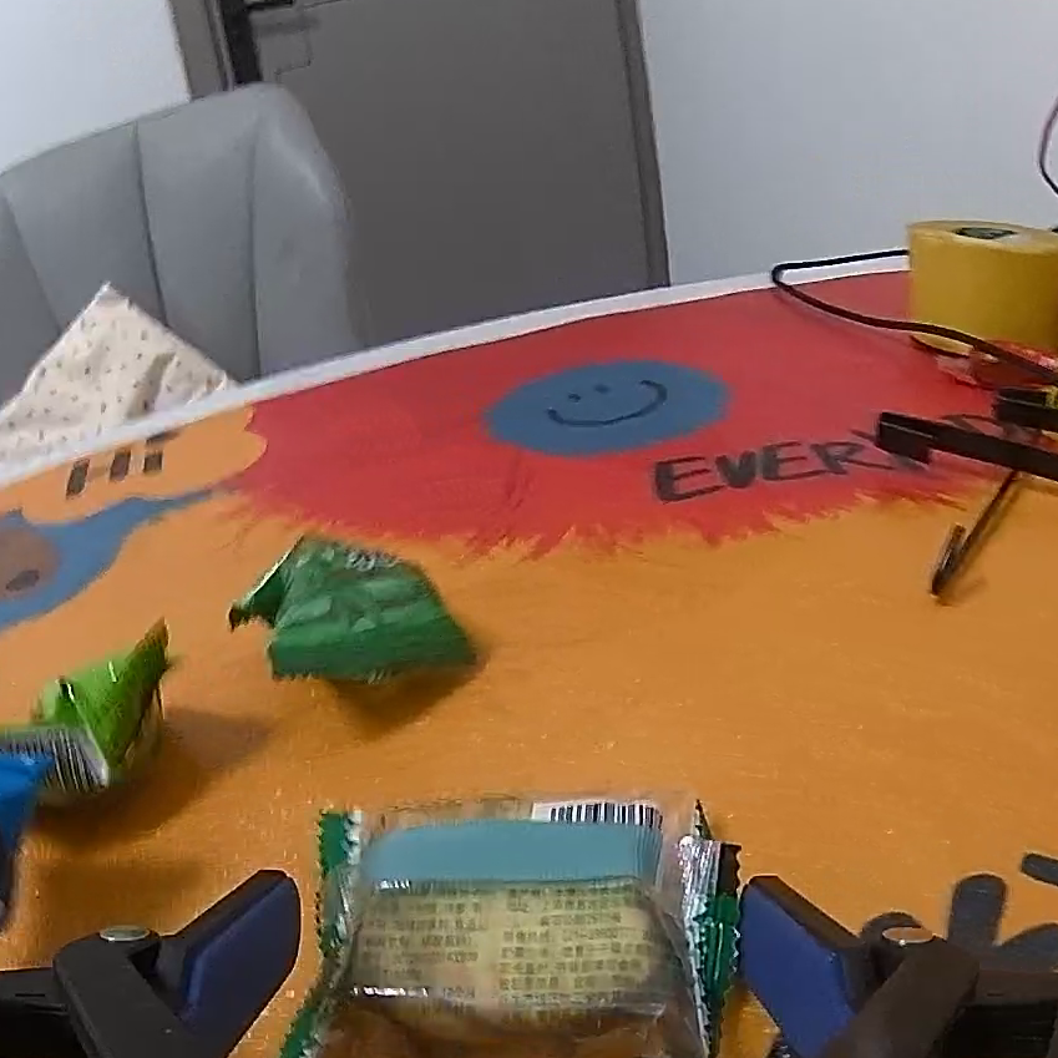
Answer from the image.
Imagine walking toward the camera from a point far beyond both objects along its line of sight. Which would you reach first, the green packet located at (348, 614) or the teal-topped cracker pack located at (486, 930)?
the green packet
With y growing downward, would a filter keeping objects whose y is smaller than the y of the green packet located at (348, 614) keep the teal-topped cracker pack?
no
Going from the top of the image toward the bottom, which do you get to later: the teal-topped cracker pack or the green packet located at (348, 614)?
the teal-topped cracker pack
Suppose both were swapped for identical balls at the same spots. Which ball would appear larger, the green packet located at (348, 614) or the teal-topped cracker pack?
the teal-topped cracker pack
